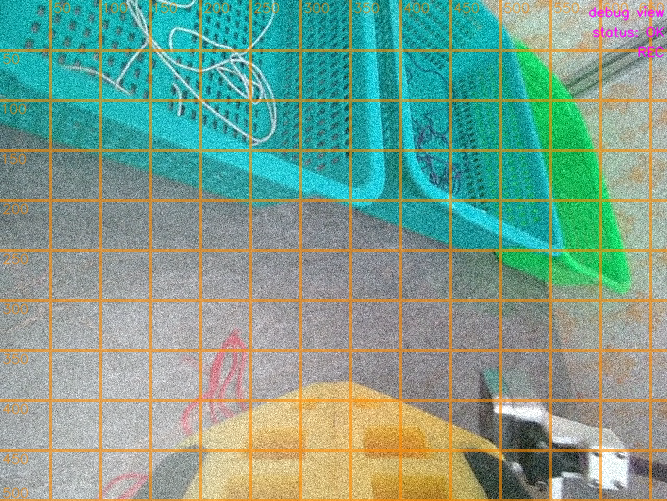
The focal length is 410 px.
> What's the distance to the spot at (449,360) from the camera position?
435 mm
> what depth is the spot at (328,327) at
347 mm
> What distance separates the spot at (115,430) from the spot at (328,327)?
173 mm
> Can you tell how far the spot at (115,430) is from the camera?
229 mm
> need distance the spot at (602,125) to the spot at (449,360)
559 mm
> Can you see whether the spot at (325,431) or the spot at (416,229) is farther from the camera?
the spot at (416,229)
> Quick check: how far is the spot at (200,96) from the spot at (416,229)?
249 mm
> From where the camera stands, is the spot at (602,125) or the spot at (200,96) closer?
the spot at (200,96)
